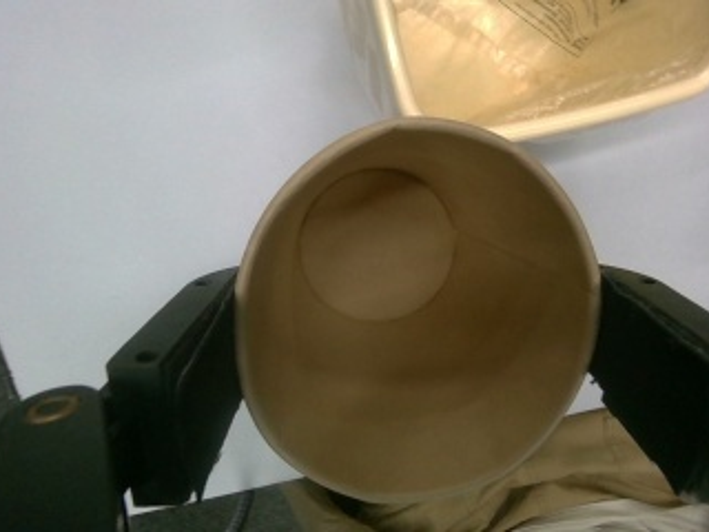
**Has point (69, 67) got more than 20 cm of space between it and the camera? Write 1 for yes and 0 for no.**
1

**what depth is point (377, 366) at**
around 14.8 cm

**Can you measure the paper cup at (417, 322) to point (648, 187)?**
around 30.0 cm

**Find the distance between point (202, 211) and point (69, 67).**
around 12.5 cm

